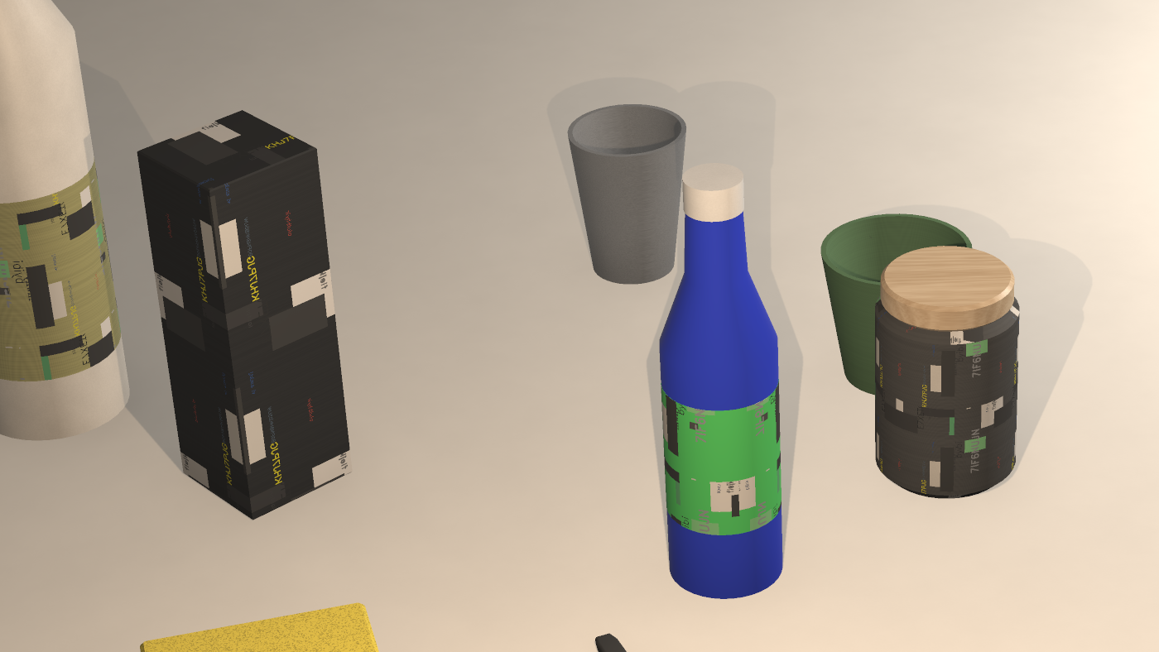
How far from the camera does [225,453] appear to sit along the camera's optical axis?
158.6cm

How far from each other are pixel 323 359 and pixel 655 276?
29.1 cm

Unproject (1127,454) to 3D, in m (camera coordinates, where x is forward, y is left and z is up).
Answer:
(1.602, -0.303, -0.071)

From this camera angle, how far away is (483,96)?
2.05m

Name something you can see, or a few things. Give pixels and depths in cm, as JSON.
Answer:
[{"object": "jar", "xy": [946, 371], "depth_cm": 152.7}, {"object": "bottle", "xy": [720, 404], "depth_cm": 144.4}]

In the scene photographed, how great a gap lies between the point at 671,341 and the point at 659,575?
0.483 feet

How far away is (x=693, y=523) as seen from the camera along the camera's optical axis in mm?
1486

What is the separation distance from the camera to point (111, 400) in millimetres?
1689

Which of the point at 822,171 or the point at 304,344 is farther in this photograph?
the point at 822,171

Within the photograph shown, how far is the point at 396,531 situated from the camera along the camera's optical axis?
1.57 m

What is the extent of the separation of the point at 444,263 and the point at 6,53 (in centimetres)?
37.0

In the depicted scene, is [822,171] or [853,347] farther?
[822,171]

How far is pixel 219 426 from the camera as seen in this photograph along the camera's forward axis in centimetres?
157.9

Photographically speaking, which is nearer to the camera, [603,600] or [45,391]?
[603,600]

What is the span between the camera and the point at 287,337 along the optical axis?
61.43 inches

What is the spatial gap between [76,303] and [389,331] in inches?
8.25

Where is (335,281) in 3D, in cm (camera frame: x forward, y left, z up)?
(182.3, 15.4, 2.8)

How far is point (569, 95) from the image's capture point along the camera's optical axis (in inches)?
80.39
